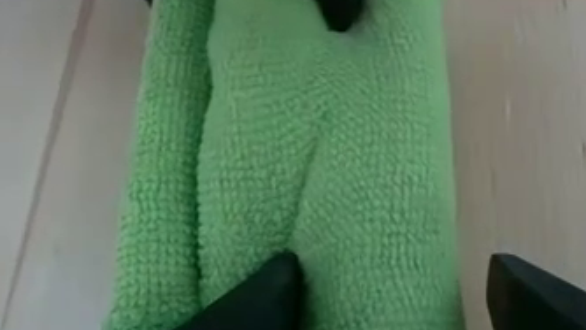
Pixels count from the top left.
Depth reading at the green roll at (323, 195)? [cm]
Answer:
10.1 centimetres
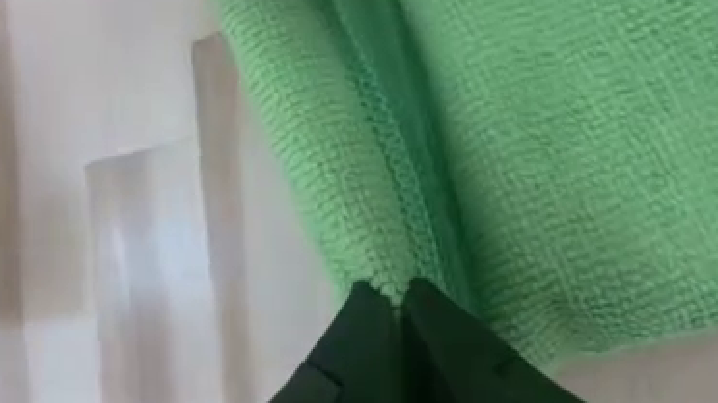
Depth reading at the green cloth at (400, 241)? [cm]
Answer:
10.9 centimetres
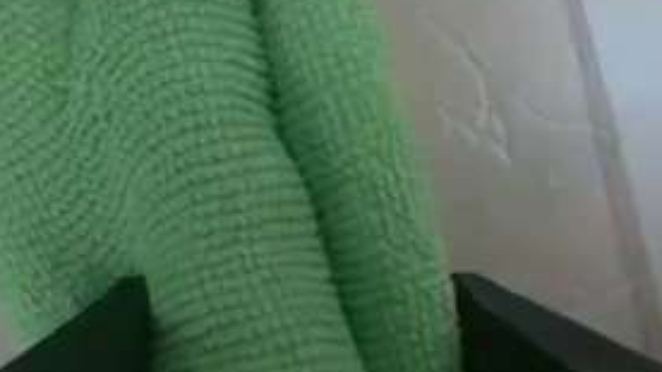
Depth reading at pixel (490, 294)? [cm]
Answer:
10.0 centimetres
